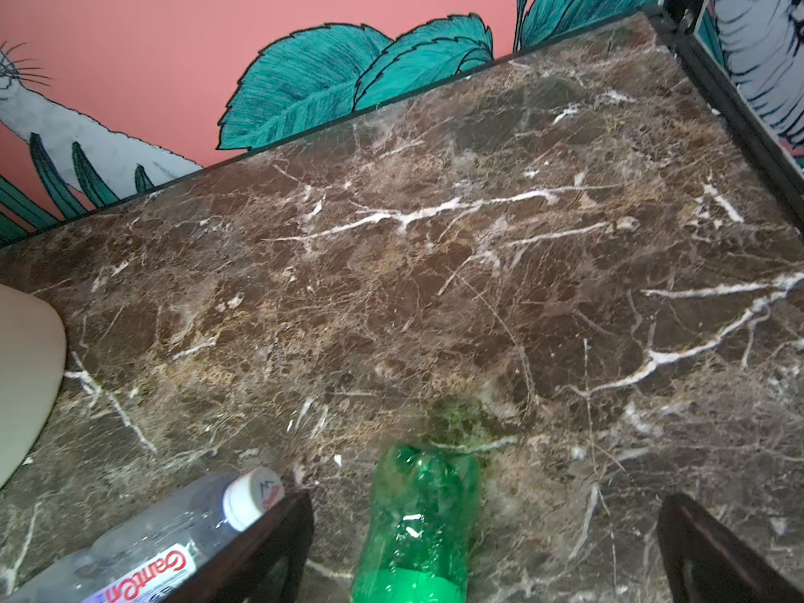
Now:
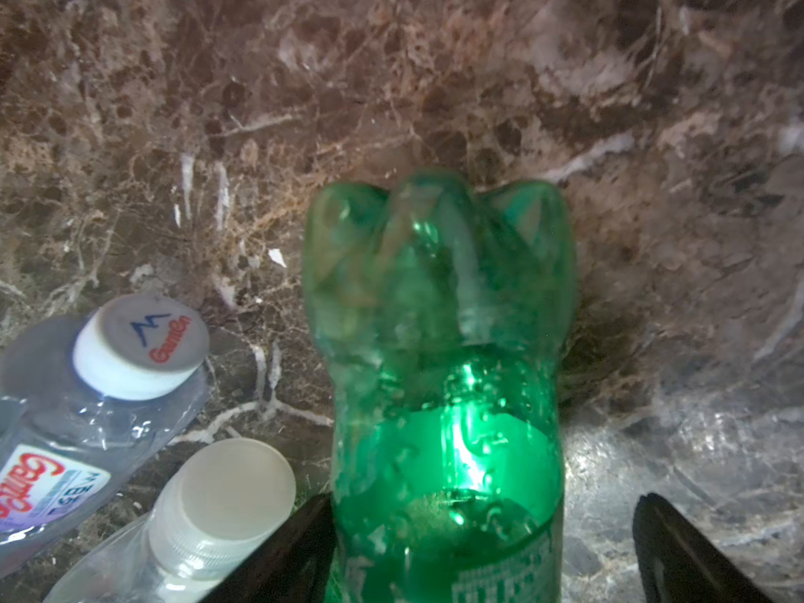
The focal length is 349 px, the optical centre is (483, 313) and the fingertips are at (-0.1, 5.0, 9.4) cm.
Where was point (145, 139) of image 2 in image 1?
[291, 385]
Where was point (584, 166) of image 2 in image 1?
[497, 446]
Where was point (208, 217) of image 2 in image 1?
[307, 430]
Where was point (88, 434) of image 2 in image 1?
[208, 545]
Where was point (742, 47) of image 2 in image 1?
[556, 413]
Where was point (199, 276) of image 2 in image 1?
[286, 461]
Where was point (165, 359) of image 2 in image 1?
[267, 507]
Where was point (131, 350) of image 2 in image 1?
[257, 499]
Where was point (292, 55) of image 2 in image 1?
[381, 370]
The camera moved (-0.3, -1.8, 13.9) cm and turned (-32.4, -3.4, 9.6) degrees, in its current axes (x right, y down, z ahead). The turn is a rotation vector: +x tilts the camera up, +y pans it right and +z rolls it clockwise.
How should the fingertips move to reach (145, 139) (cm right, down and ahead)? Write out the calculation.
Same point in image 1: (291, 385)
Lens distortion: small
Corrected for the turn = (291, 385) rotated by (32.4, 3.4, -9.6) degrees = (311, 213)
Parallax in x = 311 - 145 = 166 px
Pixels from centre = 311 - 483 = -172 px
Depth = (focal length · move right - pixels from centre · move ahead) / parallax = (349 · (-0.3) - (-172) · 13.9) / 166 = (-104.7 - (-2390.8)) / 166 = 2286.1 / 166 = 13.8 cm
Right of the camera ≈ -13.4 cm
Down from the camera ≈ -6.5 cm
From the fingertips = (right, down, depth) - fingertips = (-13.4, -6.5, 13.8) - (-0.1, 5.0, 9.4) = (-13.3, -11.5, 4.4) cm
Is that point where the fingertips would close? no
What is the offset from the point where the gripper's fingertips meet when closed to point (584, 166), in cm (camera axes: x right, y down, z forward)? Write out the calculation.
Same point in image 1: (497, 446)
Lens distortion: small, but non-square pixels can throw off triangulation
Depth ≈ 10.3 cm
Right of the camera ≈ 3.0 cm
Down from the camera ≈ -4.1 cm
From the fingertips = (right, down, depth) - fingertips = (3.0, -4.1, 10.3) - (-0.1, 5.0, 9.4) = (3.1, -9.1, 0.9) cm
Is that point where the fingertips would close? no
